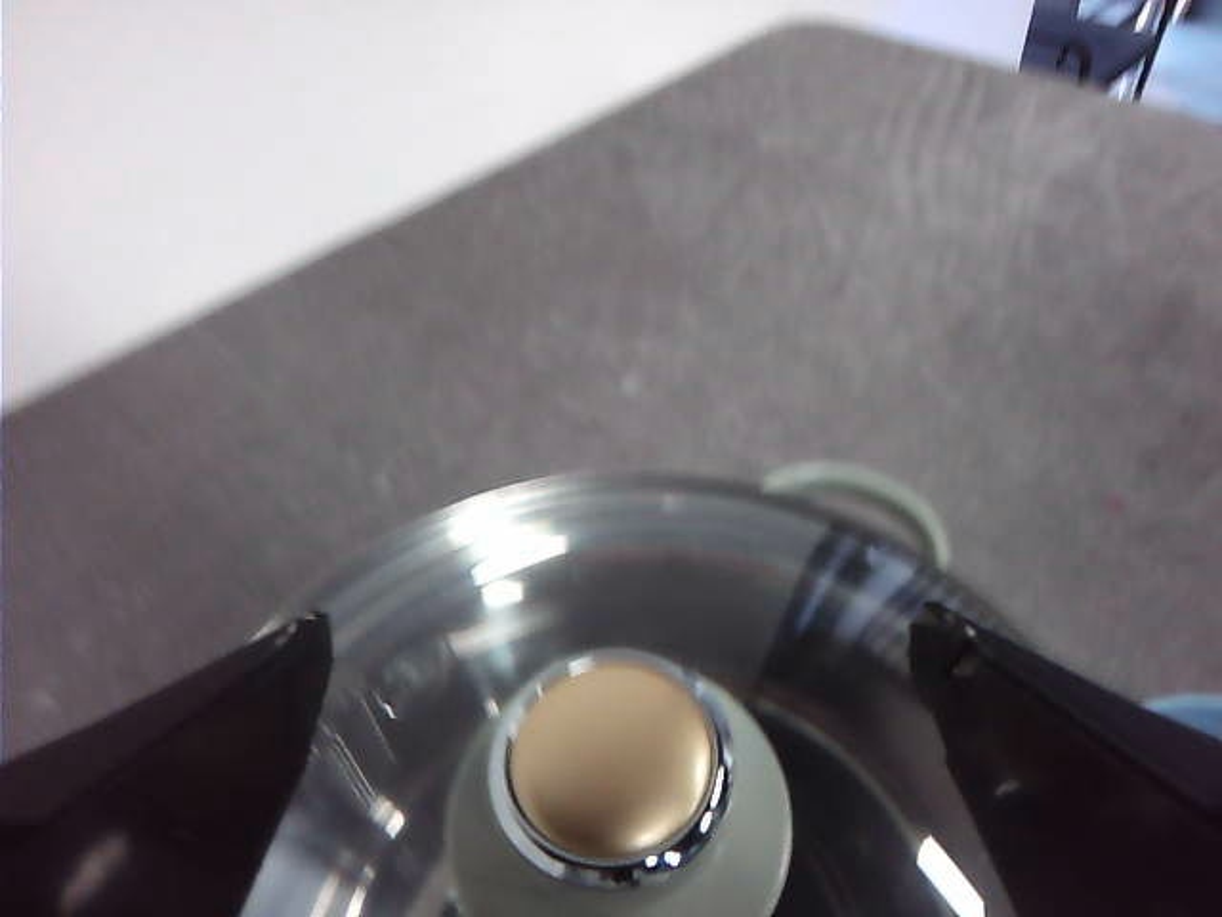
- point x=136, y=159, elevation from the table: 10.7 centimeters
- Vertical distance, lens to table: 35.6 centimeters
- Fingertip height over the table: 24.0 centimeters
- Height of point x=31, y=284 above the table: 6.4 centimeters
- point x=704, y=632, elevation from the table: 10.8 centimeters
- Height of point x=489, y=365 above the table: 0.0 centimeters
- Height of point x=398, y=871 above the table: 9.0 centimeters
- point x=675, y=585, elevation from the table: 12.0 centimeters
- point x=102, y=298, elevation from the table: 3.6 centimeters
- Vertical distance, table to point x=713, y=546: 12.8 centimeters
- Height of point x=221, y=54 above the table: 14.7 centimeters
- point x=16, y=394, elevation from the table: 0.0 centimeters
